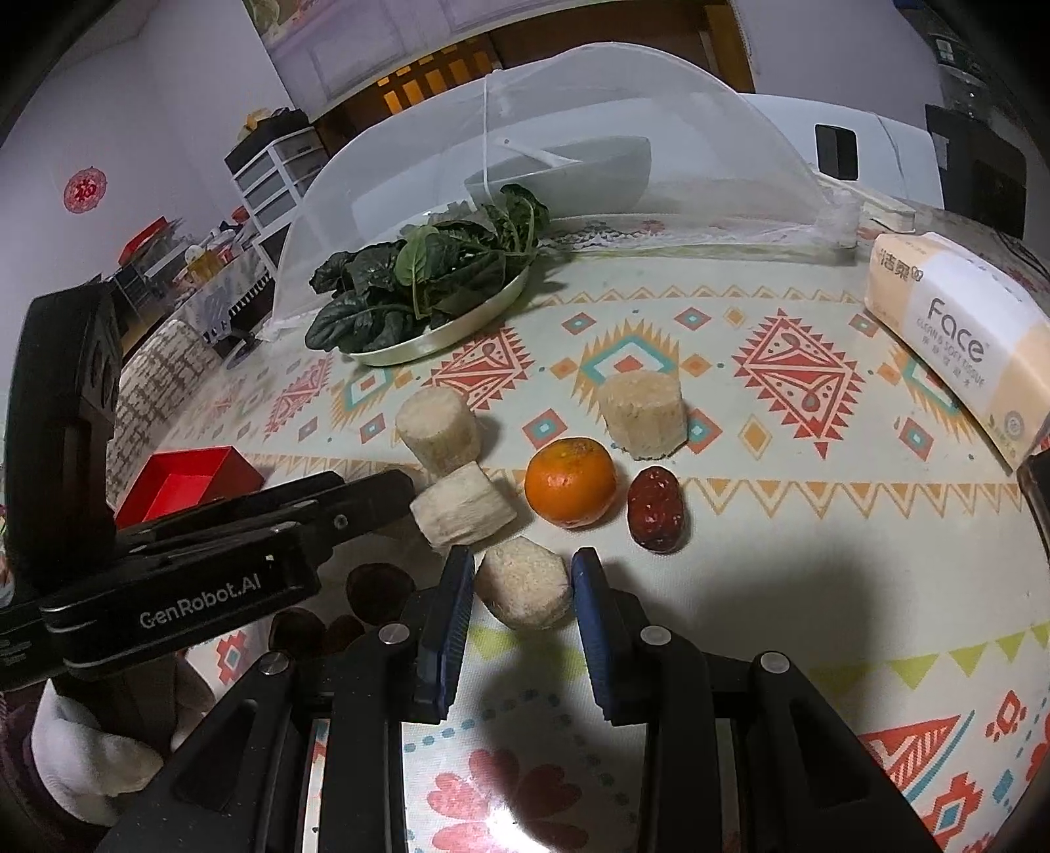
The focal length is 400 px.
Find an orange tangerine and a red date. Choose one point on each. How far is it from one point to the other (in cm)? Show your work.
Orange tangerine: at (569, 483), depth ≈ 13.5 cm
Red date: at (657, 509), depth ≈ 12.7 cm
Offset across the image ≈ 3.0 cm
Depth offset = 13.5 - 12.7 = 0.8 cm
Straight-line distance = √(offset across the image² + depth offset²) = √(3.0² + 0.8²) = 3.1 cm
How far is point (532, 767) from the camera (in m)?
0.099
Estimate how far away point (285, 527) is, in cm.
8.9
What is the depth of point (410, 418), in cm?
18.0
